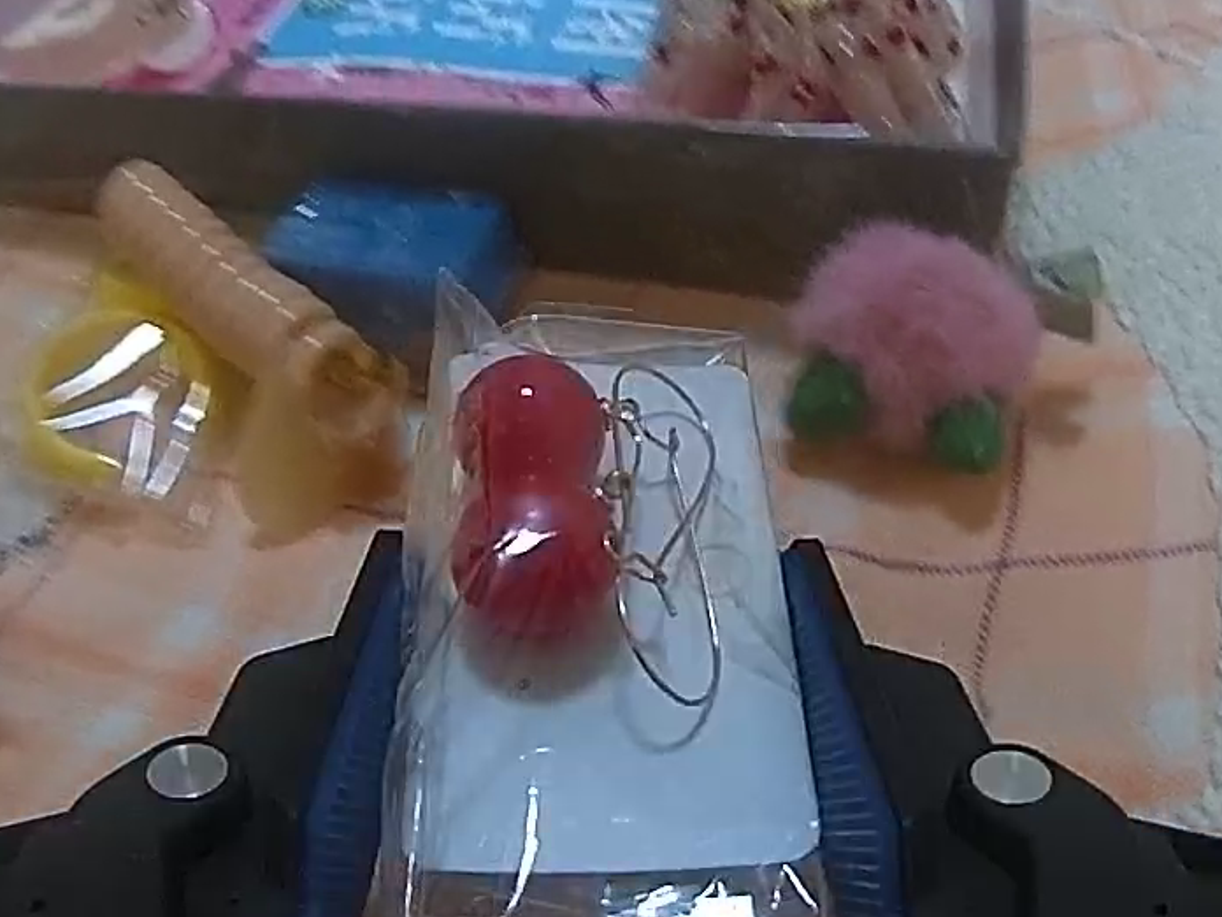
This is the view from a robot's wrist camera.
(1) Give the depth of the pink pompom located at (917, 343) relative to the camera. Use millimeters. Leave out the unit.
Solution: 156
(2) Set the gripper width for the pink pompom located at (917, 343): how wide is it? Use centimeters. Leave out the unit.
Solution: 3.9
